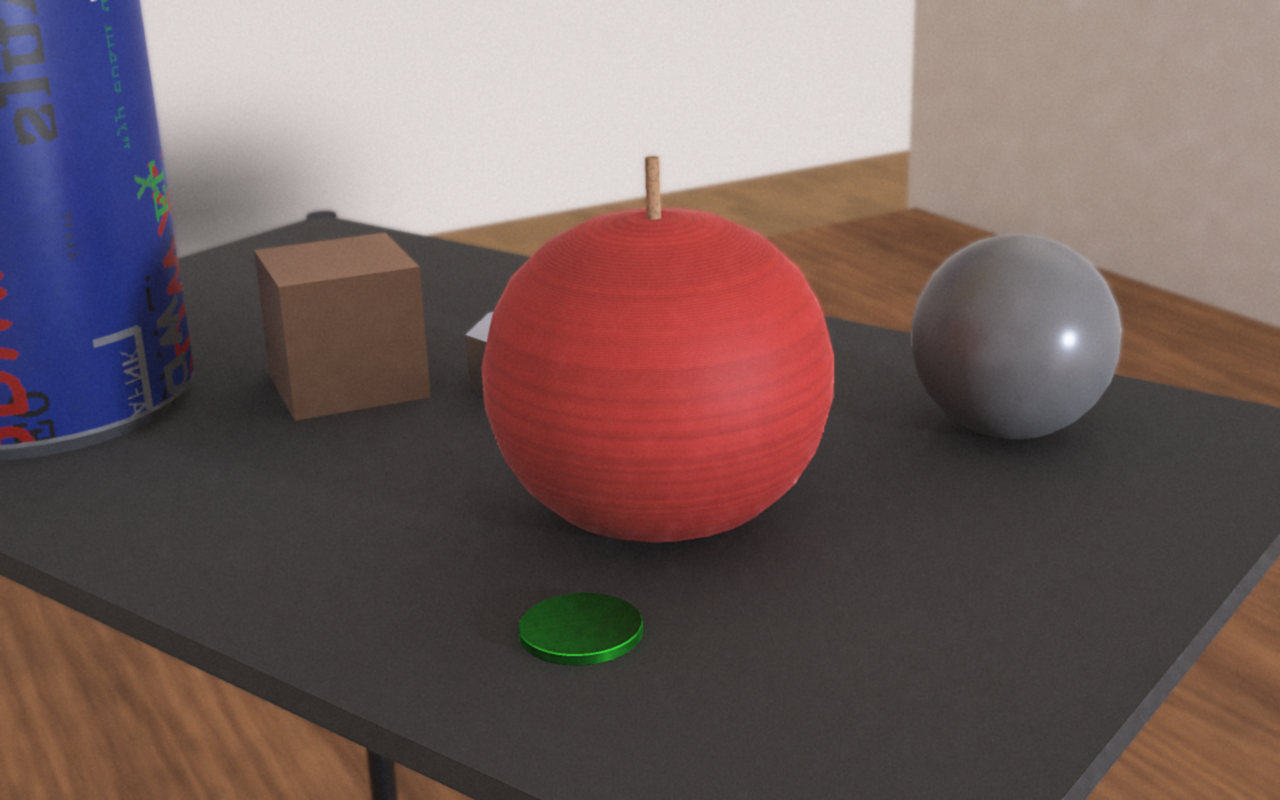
Please compare the ball and the coin and say which is nearer to the camera. The coin.
Quick check: the cube wider than 0.7 in? Yes.
The ball — how wide is it in reality? 1.5 in.
